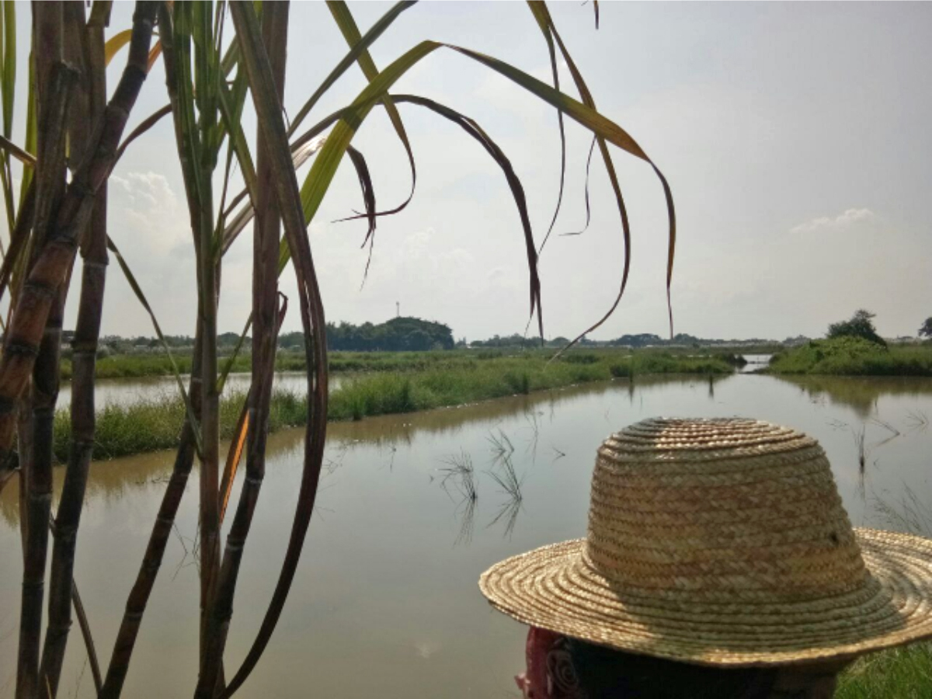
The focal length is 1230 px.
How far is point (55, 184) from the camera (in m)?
0.747
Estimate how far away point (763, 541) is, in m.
0.824
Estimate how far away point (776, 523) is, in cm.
82.5
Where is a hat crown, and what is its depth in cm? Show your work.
Position in the image: (721, 513)
Endpoints: (592, 494), (854, 539)
Size in pixels = √((854 − 592)² + (539 − 494)²) = 266 px
Real size ≈ 18.0 cm
Distance from the camera = focal length × real size / size in pixels = 1230 × 18.0 / 266 = 83.2 cm
